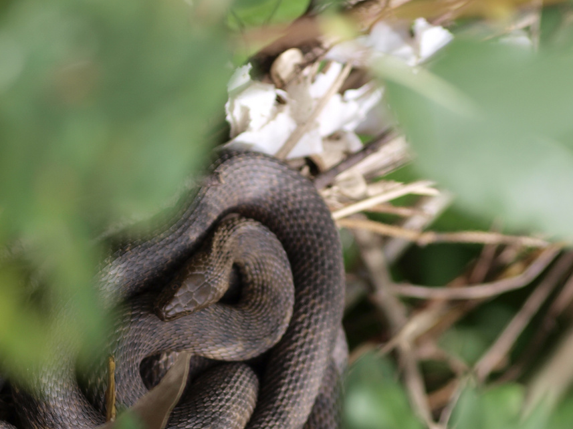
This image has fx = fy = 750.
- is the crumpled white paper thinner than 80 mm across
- Yes
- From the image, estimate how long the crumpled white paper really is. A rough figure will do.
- 109 mm
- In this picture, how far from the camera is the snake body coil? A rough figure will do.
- 358 mm
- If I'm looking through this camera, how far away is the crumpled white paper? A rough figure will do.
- 330 mm
